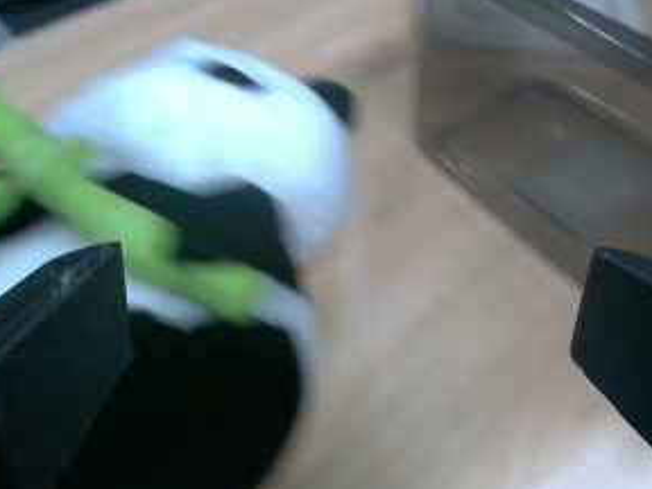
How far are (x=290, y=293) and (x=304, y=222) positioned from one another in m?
0.049

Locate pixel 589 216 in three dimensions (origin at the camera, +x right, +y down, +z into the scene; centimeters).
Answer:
(11.5, -1.2, 21.9)

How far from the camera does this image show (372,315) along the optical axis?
246 mm

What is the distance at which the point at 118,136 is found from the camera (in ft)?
0.499

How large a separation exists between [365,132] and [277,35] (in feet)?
0.441

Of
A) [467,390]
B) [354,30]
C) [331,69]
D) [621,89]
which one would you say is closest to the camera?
[621,89]

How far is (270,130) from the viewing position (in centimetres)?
17.9

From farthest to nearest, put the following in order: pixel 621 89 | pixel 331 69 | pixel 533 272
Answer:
pixel 331 69
pixel 533 272
pixel 621 89

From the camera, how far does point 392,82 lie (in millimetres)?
356

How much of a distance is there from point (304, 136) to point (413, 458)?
0.140m

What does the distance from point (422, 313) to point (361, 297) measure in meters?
0.031

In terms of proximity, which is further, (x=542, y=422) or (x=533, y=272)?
(x=533, y=272)

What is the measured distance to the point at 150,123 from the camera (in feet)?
0.515

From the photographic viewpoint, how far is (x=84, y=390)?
7.4cm

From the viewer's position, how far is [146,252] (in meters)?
0.123

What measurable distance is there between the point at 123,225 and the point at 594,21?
6.64 inches

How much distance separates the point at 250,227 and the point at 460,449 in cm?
13.8

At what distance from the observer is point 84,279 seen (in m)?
0.073

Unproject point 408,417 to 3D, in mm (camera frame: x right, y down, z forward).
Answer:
(36, 76, 217)

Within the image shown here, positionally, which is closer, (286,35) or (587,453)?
(587,453)

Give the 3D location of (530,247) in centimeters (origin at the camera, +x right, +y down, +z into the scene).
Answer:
(11.0, 0.2, 26.9)

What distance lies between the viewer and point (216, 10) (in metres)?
0.420

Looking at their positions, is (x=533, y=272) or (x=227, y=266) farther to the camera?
(x=533, y=272)
